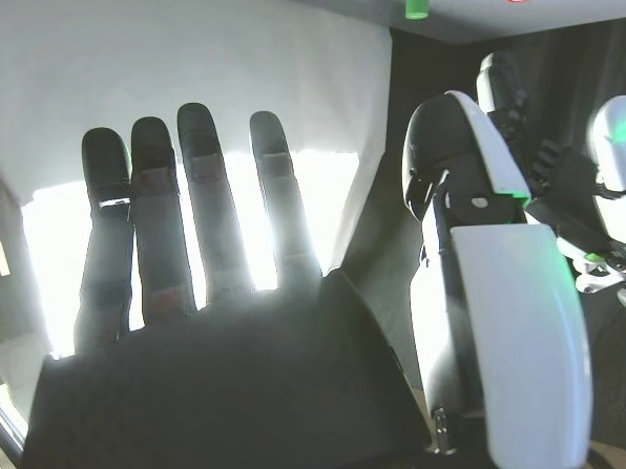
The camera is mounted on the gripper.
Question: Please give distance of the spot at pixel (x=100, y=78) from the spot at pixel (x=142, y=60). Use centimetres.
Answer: 6.5 centimetres

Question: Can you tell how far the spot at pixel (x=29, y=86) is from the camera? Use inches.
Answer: 15.8 inches

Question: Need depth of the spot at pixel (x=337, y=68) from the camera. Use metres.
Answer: 0.687 metres

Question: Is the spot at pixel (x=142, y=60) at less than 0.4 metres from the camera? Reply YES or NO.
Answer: NO

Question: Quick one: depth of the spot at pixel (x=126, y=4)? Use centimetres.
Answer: 44.3 centimetres

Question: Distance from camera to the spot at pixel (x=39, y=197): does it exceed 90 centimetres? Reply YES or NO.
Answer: NO

